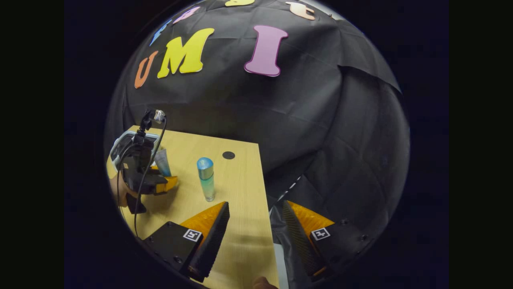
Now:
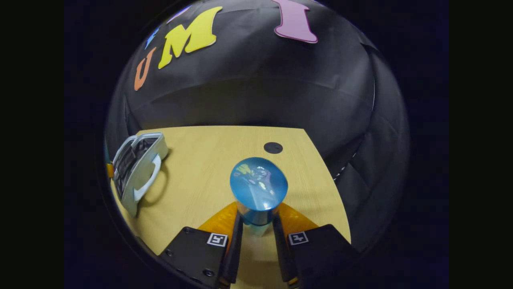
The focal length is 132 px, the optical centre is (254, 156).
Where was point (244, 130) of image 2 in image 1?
[212, 141]
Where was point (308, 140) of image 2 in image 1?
[257, 152]
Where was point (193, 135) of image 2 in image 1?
[176, 140]
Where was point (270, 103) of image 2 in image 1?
[236, 122]
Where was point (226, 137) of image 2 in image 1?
[199, 145]
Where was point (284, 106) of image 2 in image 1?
[246, 125]
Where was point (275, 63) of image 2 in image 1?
[245, 91]
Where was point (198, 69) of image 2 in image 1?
[187, 88]
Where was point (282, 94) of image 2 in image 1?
[246, 115]
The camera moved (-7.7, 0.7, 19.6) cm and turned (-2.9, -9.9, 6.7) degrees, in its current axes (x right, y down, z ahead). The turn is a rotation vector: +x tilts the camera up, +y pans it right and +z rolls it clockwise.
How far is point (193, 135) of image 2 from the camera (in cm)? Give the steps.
Match in image 1: (176, 140)
Lens distortion: too large to triangulate
Depth by eye ≈ 46.7 cm
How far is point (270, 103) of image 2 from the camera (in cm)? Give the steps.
Match in image 1: (236, 122)
Lens distortion: too large to triangulate
Depth by eye ≈ 52.4 cm
